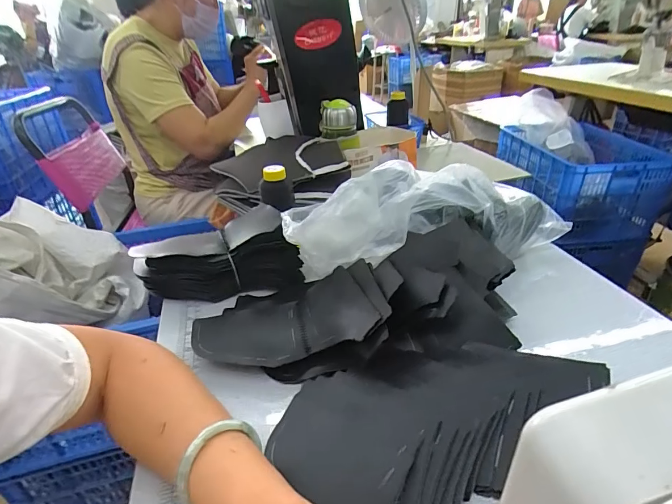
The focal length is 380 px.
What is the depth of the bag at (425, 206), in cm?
46.2
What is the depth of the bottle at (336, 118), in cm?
72.1
